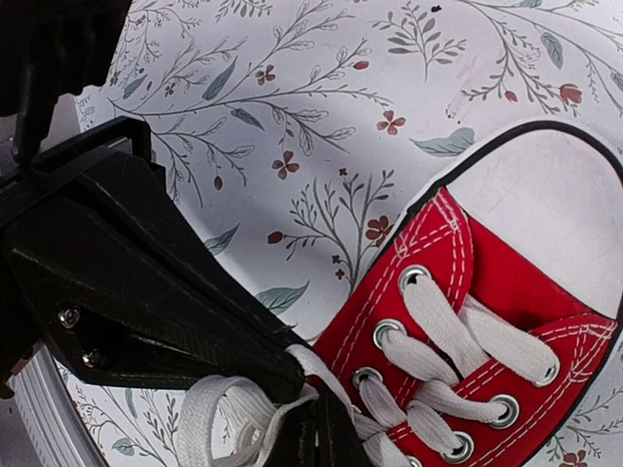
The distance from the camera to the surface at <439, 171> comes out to 13 cm.
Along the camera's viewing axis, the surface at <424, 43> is 14 cm out.
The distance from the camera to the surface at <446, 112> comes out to 13 cm.
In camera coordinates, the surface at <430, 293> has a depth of 8 cm.
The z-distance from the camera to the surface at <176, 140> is 20 cm.
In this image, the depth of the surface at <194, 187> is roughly 18 cm.
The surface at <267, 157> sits 17 cm from the camera.
